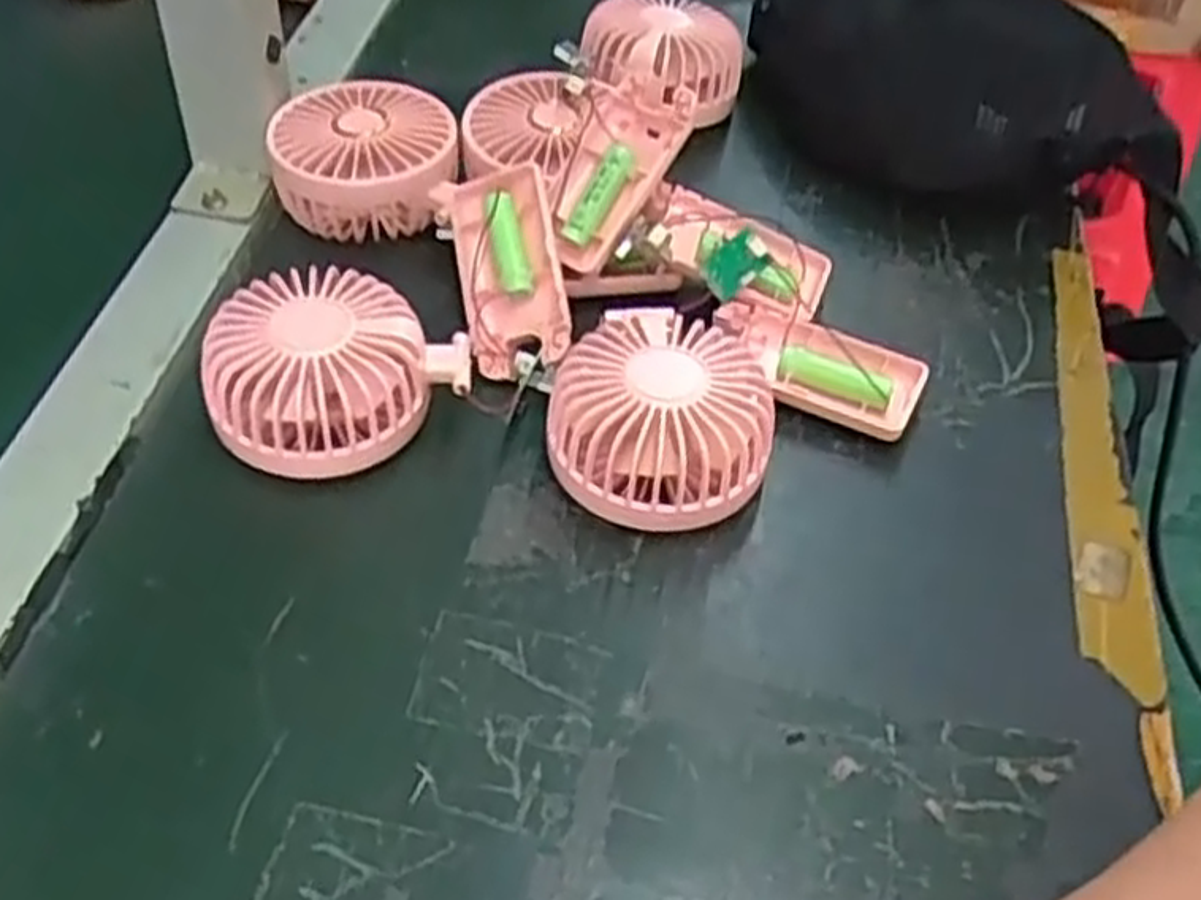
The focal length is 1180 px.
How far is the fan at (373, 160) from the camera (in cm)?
55.7
